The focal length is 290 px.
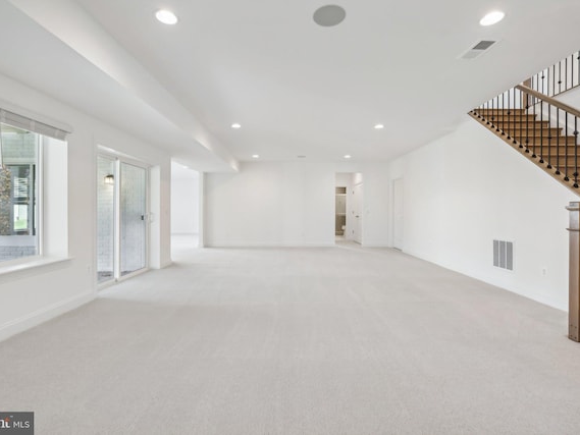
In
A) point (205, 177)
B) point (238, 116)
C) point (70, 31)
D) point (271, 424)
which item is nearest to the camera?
point (271, 424)

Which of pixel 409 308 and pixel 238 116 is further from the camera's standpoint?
pixel 238 116

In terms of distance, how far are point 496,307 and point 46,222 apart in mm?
5285

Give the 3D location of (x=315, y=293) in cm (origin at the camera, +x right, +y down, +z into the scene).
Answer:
(35, 104, 402)

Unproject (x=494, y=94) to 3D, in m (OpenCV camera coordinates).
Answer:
(2.74, -1.65, 3.94)

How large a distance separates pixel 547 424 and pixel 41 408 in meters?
2.79

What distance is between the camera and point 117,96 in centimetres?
300

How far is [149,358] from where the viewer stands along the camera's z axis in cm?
225

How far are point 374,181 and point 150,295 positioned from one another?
746 cm

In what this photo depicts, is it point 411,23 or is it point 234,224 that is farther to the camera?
point 234,224

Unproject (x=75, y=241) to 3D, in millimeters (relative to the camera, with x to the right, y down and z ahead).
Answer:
(-2521, 287, 3467)

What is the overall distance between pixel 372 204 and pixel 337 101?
18.7 ft

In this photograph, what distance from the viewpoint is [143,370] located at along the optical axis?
2071mm

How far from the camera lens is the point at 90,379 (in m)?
1.96

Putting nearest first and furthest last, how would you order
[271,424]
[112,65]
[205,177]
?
[271,424]
[112,65]
[205,177]

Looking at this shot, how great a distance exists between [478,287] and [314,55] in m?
3.95

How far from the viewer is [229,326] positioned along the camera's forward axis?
114 inches

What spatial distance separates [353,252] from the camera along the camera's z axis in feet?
26.5

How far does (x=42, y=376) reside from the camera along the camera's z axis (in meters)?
1.99

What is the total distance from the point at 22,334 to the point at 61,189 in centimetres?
152

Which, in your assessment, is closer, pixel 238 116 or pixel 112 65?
pixel 112 65

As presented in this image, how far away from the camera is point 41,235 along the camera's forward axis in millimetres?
3279

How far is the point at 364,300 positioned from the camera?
3.74 m
